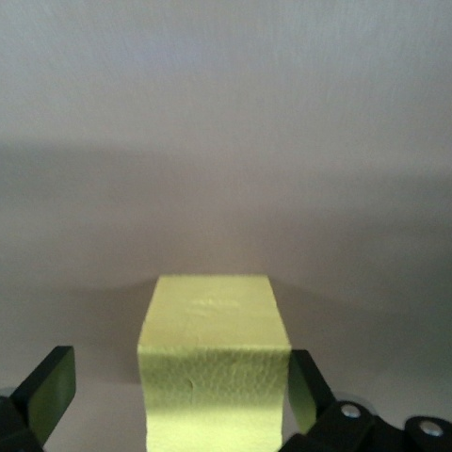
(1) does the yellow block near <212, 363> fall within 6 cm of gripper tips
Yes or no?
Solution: yes
